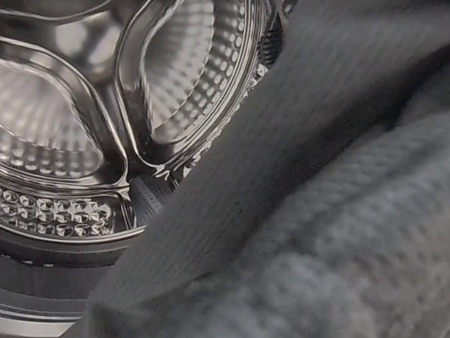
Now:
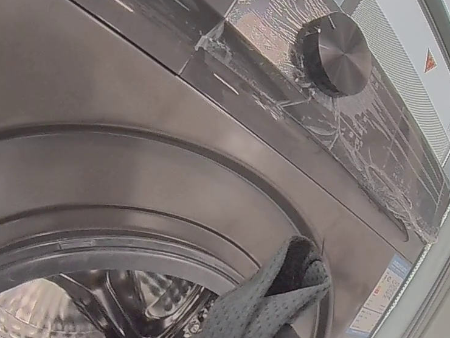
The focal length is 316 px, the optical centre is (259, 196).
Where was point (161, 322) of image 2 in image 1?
[169, 147]
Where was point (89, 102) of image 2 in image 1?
out of view
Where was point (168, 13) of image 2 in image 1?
out of view
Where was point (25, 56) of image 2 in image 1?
out of view
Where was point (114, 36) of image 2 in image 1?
out of view
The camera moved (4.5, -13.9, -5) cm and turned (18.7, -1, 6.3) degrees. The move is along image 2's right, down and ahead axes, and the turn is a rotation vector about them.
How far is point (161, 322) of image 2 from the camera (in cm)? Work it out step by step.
Match in image 1: (169, 147)
Lens distortion: too large to triangulate
Depth by eye ≈ 58.2 cm
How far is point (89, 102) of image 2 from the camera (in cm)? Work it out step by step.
Match in image 1: out of view, so can't triangulate
Depth by eye ≈ 14.7 cm
